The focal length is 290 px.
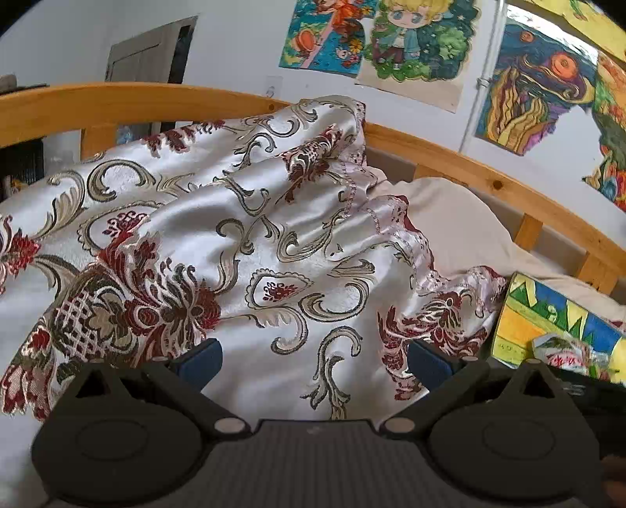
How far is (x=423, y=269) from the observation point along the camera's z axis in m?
0.413

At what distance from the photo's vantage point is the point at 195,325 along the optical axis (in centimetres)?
20.5

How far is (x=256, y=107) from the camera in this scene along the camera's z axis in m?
0.452

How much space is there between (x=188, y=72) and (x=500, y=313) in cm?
118.4

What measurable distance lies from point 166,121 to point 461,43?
2.070 ft

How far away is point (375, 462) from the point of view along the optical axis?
0.047 m

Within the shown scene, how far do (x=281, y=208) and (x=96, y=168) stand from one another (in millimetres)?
221

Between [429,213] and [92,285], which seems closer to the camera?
[92,285]

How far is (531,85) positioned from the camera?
1.318ft

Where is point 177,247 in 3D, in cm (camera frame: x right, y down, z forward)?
(-10.3, -1.8, 19.8)

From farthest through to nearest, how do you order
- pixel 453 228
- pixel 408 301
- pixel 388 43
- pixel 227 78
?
pixel 227 78, pixel 388 43, pixel 453 228, pixel 408 301

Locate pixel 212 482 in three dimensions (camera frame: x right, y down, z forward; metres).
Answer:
(-0.019, 0.038, 0.040)

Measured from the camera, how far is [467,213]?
46.9cm

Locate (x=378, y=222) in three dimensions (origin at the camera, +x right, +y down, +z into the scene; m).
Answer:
(0.088, -0.068, 0.394)

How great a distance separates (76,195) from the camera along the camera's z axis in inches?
6.79

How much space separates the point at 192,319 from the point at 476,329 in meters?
0.307

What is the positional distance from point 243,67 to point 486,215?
31.50 inches

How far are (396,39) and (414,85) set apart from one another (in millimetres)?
134

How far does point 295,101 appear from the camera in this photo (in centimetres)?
68.9

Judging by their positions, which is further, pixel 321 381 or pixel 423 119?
pixel 423 119

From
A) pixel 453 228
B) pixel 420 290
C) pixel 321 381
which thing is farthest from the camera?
pixel 453 228

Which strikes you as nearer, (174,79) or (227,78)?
(227,78)

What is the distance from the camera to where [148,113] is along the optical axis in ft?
0.930
